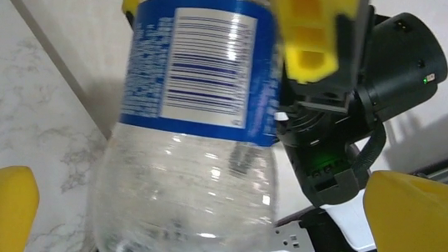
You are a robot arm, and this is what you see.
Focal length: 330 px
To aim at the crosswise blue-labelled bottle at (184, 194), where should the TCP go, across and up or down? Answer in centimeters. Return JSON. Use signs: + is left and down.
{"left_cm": 0.5, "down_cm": 0.2}
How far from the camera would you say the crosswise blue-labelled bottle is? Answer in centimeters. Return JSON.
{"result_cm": 9.5}
